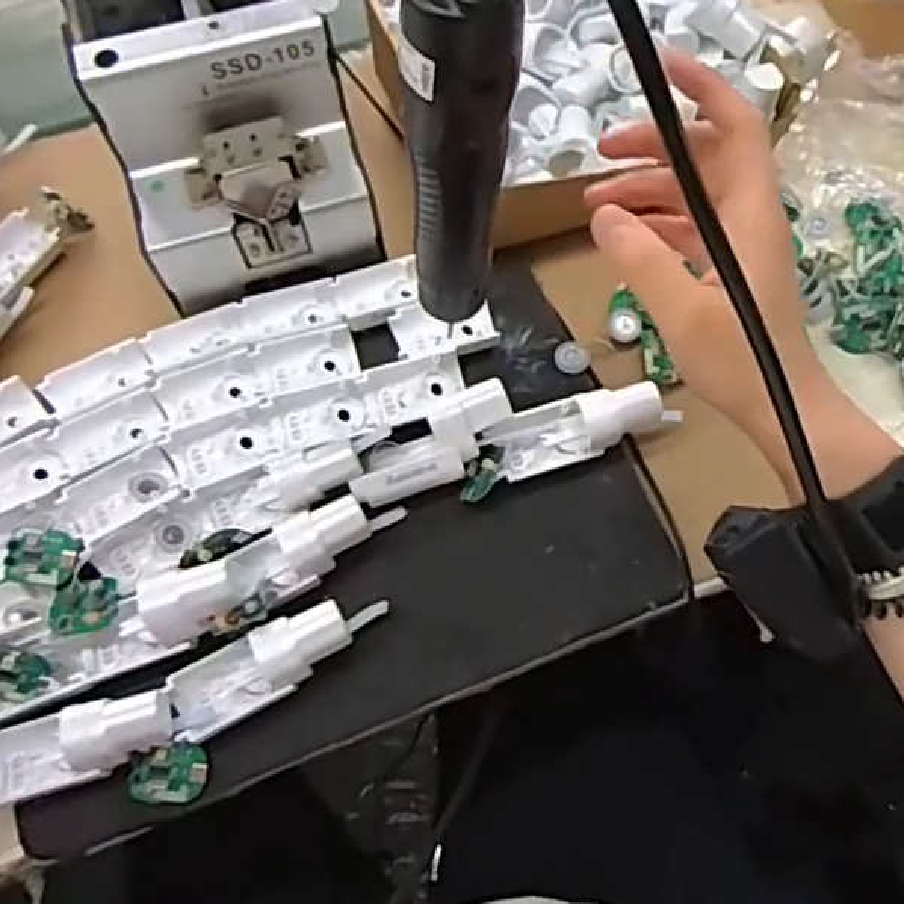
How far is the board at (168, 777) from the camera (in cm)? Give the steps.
Edge pixels: (128, 773), (209, 773)
Actual size ~ 3.9 cm
Size in pixels = 209 - 128 = 81 px
Focal length ~ 910 px
Distance from the camera = focal length * actual size / size in pixels = 910 * 3.9 / 81 = 43.8 cm
